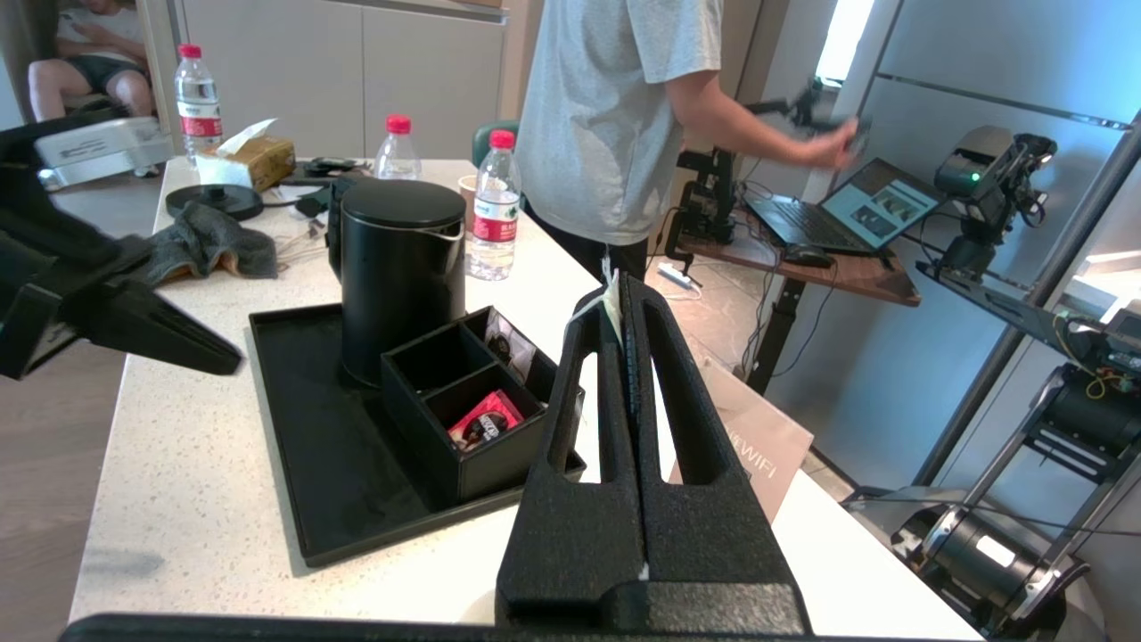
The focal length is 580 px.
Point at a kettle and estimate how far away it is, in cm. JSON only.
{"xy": [394, 239], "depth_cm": 52.5}
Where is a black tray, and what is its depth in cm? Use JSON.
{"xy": [366, 497], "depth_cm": 47.9}
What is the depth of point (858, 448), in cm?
164.4
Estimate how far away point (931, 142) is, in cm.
142.2
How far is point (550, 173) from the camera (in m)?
1.169
